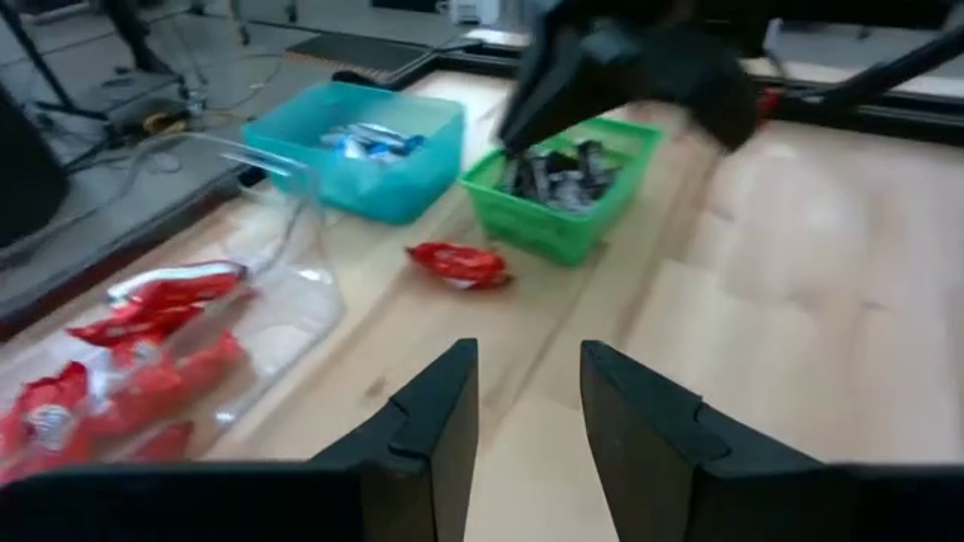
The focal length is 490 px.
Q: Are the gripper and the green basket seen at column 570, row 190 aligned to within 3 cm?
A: No.
